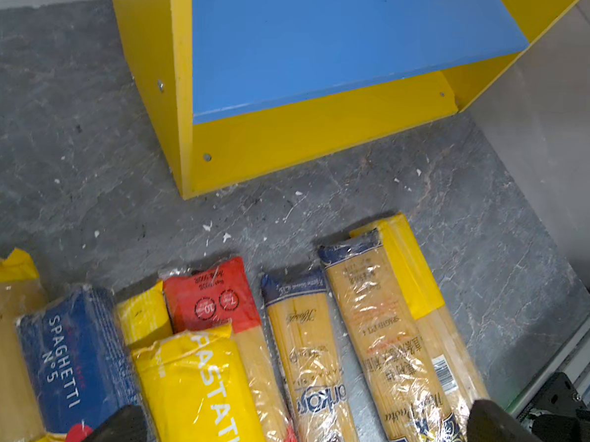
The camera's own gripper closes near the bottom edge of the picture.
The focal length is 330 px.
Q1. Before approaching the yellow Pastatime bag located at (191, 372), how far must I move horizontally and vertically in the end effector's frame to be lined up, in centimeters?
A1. left: 10.0 cm / down: 14.3 cm

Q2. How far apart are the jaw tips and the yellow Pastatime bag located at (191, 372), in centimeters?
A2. 23.0 cm

